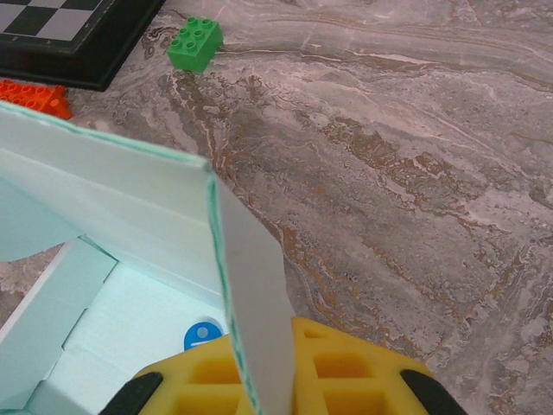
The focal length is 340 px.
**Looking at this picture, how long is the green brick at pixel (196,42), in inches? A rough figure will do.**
2 inches

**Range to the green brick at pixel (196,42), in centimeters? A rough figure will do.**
30 centimeters

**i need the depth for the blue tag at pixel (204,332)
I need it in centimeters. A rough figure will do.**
21 centimeters

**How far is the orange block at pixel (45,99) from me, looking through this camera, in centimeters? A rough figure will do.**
30 centimeters

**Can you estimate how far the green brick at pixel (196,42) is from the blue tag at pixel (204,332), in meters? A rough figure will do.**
0.25 meters

